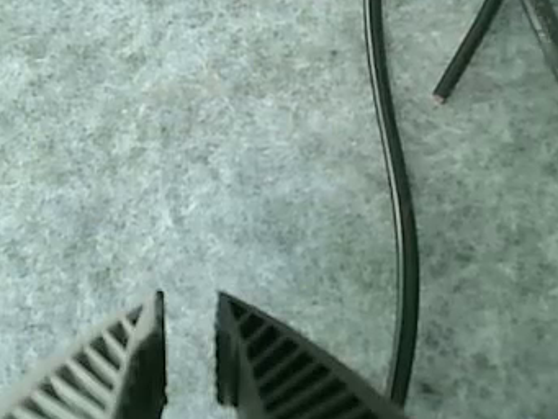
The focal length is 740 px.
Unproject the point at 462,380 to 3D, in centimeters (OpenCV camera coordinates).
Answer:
(3.5, 3.3, 14.8)

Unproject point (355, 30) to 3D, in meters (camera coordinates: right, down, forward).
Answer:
(0.017, -0.040, 0.167)

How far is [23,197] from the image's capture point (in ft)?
0.577

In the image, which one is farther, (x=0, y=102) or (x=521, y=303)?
(x=0, y=102)

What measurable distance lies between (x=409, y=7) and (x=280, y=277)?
6.6 centimetres

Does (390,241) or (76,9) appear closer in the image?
(390,241)

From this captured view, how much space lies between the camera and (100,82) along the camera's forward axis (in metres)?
0.178

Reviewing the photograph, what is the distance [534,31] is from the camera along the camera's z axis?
15.9 cm

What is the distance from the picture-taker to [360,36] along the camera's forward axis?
0.167 m

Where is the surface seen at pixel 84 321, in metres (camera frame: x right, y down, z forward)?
(-0.044, 0.025, 0.167)

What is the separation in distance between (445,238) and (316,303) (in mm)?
30

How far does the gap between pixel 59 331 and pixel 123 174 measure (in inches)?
1.52

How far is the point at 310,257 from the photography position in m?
0.159

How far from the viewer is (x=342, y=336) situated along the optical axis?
0.155 m

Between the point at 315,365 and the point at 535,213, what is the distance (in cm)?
6.7

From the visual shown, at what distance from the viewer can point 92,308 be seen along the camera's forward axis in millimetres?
167

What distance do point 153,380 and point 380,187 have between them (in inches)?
2.68

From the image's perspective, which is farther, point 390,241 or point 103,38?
point 103,38

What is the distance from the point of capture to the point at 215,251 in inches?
6.43

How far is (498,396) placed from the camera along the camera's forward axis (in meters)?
0.146
